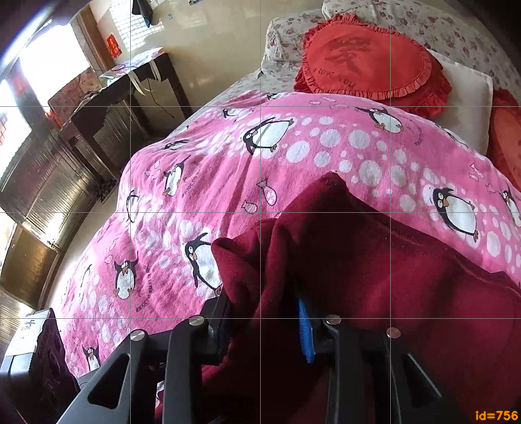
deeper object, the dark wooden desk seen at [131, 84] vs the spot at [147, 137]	The spot at [147, 137]
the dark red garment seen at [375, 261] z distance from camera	10.3 cm
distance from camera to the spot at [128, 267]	19.7 cm
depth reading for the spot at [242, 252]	11.0 cm
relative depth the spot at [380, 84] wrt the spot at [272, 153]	12.0 cm
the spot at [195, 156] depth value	22.5 cm
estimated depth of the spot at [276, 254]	9.9 cm
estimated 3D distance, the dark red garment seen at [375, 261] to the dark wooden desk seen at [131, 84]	152.4 cm
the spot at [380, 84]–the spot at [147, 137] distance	231.9 cm
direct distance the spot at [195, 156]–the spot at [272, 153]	11.0 cm
